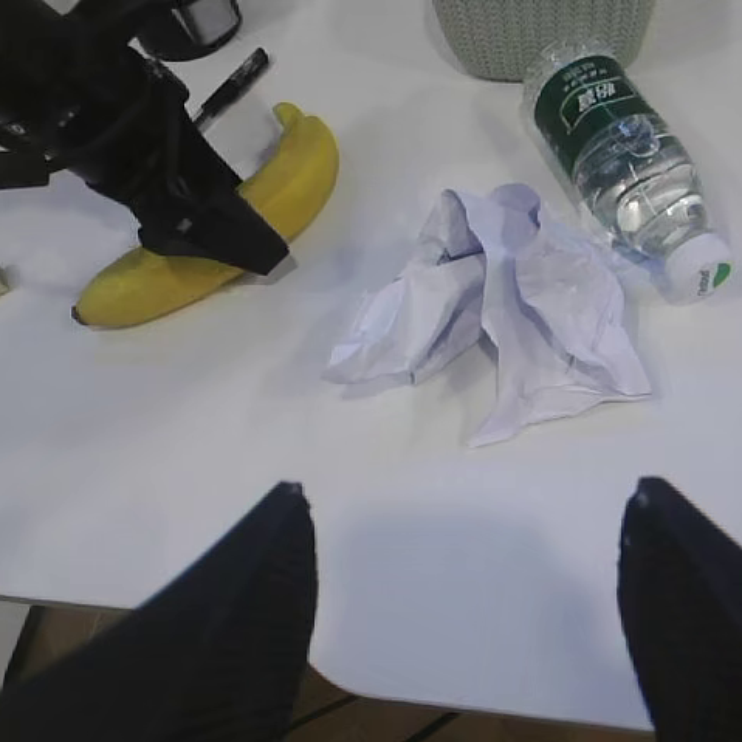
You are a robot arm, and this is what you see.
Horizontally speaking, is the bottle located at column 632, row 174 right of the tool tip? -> yes
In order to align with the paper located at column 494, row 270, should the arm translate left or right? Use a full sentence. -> From the hand's current position, the paper located at column 494, row 270 is to the right.
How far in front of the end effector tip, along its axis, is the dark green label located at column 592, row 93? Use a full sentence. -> In the pointing direction, the distance still to close between the jaws and the dark green label located at column 592, row 93 is 33.5cm.
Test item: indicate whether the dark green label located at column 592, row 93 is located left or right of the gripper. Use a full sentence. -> In this image, the dark green label located at column 592, row 93 sits on the gripper's right.
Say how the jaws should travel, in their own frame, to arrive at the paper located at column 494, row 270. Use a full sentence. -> The TCP reaches the paper located at column 494, row 270 after a tool-frame translation of 1.9cm to the right, 4.1cm down and 23.1cm forward.
